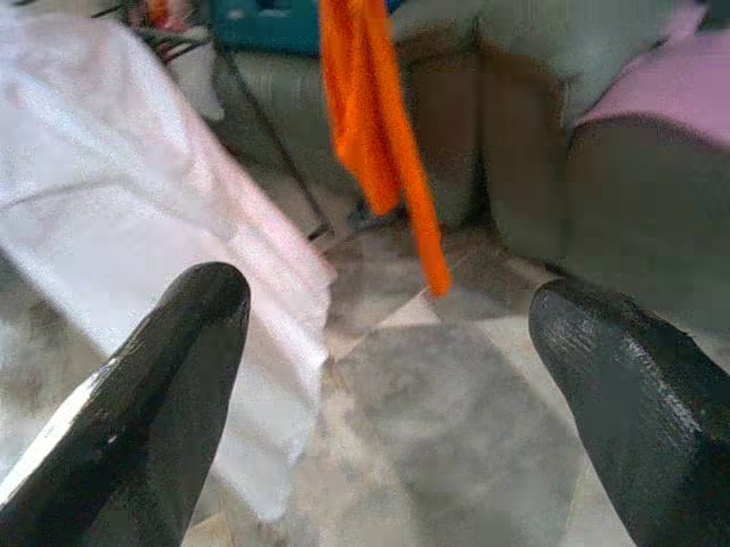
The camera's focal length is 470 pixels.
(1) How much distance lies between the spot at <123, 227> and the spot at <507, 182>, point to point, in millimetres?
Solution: 678 mm.
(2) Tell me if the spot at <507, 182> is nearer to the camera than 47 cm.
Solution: No.
